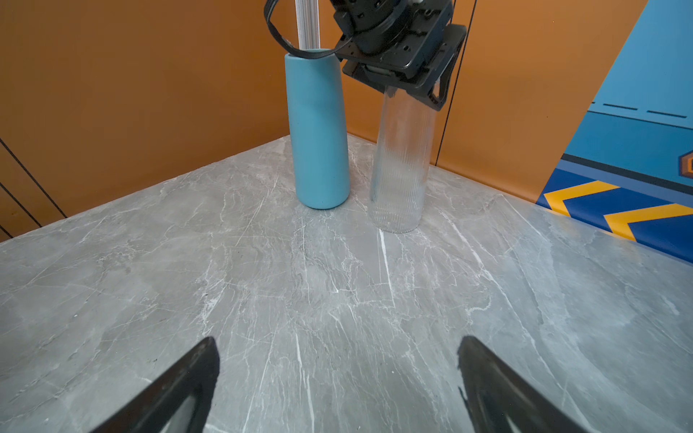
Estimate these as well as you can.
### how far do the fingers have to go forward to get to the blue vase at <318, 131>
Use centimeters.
29.1

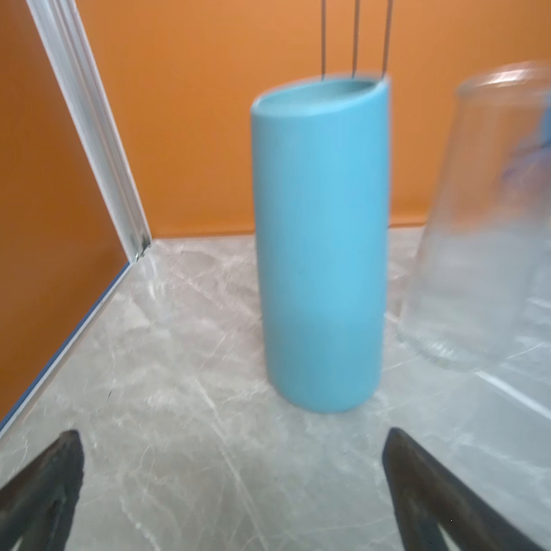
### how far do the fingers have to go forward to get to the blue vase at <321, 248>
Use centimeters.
9.7

